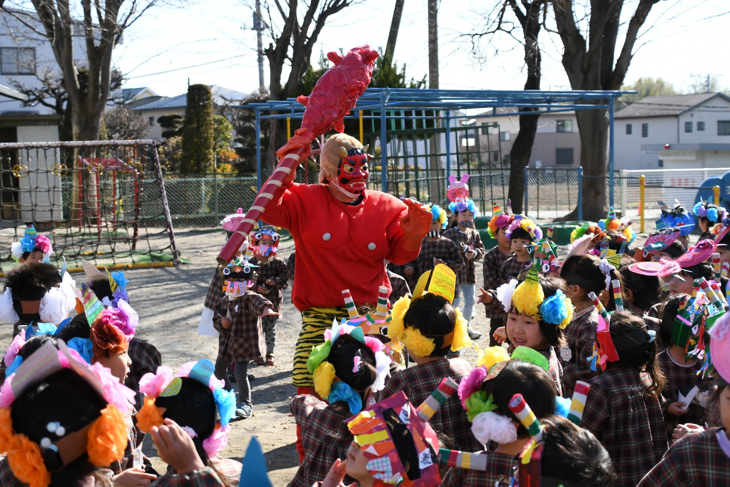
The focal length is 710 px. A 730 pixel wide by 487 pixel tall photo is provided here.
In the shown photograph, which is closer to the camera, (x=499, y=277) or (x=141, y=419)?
(x=141, y=419)

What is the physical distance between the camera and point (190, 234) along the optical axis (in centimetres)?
1867

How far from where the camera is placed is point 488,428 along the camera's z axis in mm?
2209

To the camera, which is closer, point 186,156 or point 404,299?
point 404,299

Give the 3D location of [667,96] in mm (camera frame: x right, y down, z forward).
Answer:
(22625, -10978, 53438)

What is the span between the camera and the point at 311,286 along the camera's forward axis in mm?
4020

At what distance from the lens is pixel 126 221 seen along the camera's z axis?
555 inches

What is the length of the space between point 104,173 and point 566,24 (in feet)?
40.4

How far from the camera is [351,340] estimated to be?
2955mm

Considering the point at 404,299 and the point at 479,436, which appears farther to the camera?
the point at 404,299

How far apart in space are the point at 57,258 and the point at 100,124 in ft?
26.4

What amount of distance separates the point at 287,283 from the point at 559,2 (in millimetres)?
12150

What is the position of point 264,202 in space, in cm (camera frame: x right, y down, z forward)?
(-54, -22, 379)

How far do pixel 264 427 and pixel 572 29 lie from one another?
13.7 meters

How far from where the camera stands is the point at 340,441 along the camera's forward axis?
9.43 ft

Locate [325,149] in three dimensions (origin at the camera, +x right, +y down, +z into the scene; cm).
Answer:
(-23, -55, 418)

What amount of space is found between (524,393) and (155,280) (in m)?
10.2

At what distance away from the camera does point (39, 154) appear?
20594 mm

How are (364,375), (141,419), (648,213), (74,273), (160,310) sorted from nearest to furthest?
(141,419) → (364,375) → (160,310) → (74,273) → (648,213)

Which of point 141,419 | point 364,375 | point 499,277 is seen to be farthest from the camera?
point 499,277

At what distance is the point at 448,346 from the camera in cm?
328

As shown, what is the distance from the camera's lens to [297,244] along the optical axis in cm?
411

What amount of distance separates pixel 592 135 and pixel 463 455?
15374 millimetres
